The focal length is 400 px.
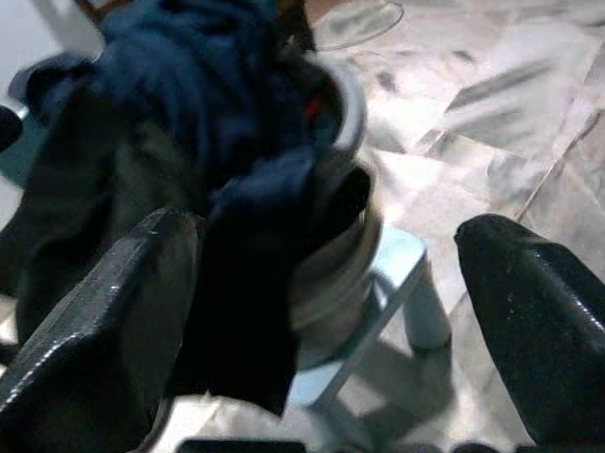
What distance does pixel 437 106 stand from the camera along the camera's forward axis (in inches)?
46.27

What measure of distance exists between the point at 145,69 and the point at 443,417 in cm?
66.2

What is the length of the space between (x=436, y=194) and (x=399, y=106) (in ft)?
1.288

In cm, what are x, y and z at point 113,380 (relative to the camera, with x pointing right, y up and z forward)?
(-2.9, -2.4, 6.2)

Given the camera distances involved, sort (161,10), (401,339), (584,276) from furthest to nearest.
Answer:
(401,339) > (161,10) > (584,276)

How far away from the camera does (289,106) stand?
0.347 metres

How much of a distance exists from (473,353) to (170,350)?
73.8 centimetres

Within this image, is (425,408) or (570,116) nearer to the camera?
(425,408)

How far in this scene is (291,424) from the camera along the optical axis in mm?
725

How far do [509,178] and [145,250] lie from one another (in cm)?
100.9

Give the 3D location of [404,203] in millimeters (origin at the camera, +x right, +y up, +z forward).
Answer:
(247, 55, 969)

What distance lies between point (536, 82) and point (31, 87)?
1235 mm

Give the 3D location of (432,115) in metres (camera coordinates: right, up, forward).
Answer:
(0.376, 0.323, 1.155)

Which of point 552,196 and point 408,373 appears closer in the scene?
point 408,373

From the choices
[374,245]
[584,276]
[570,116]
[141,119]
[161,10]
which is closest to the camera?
[584,276]

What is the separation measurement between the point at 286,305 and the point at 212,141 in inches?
5.20

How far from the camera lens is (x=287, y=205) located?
9.68 inches

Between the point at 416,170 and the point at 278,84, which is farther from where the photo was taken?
the point at 416,170

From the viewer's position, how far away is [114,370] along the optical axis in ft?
0.201

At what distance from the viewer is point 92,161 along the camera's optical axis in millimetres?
264

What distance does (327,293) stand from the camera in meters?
0.356

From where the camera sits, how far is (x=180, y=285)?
8.7 cm

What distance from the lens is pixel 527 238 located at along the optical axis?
80mm
